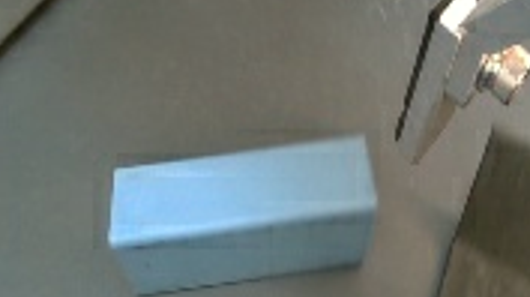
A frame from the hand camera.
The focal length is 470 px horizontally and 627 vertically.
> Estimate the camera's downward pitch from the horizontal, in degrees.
57
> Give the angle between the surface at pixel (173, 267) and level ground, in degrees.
89
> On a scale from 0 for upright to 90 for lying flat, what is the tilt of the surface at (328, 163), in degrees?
89
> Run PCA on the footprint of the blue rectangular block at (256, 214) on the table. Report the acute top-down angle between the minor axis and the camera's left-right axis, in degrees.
87
